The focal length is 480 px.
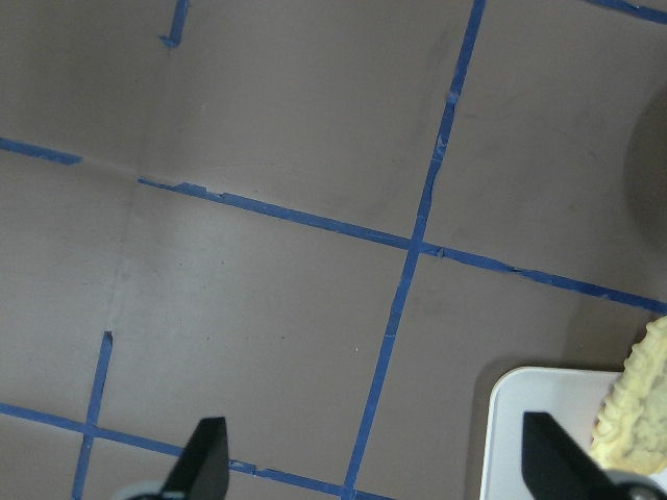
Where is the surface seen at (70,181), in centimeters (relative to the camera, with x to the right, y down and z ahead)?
(-23.3, -6.0, 42.5)

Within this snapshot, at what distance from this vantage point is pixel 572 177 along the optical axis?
0.421 metres

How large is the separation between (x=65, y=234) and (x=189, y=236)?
111 mm

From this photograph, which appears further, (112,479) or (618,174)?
(112,479)

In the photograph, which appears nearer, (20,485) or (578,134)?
(578,134)

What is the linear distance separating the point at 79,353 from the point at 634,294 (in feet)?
1.650

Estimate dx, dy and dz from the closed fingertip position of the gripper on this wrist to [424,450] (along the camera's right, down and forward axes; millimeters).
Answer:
(70, 127, 286)

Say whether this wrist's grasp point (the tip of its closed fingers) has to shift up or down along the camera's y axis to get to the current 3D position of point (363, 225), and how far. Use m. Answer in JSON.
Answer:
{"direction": "up", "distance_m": 0.079}

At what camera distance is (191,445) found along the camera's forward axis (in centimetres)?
12.7

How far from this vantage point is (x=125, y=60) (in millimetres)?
414

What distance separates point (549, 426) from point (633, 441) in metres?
0.386

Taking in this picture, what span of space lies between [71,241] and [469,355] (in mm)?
370

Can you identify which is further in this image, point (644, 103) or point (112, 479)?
point (112, 479)

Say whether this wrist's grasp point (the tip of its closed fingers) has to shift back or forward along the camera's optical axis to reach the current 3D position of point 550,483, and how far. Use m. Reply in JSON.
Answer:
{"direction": "back", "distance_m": 0.035}

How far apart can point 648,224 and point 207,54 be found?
410mm

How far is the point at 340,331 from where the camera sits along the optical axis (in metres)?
0.436

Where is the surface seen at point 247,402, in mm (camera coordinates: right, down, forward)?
(-81, 140, 443)

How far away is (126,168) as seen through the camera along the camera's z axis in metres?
0.423

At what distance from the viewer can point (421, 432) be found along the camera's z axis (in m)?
0.445

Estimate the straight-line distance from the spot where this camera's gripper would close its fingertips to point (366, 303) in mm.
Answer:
274

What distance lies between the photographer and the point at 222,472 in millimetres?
138

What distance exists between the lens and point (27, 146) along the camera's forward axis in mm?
423

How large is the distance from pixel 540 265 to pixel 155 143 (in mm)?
353

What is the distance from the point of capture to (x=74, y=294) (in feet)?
1.428

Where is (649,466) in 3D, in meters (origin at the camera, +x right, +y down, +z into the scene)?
(0.287, 0.198, 0.440)
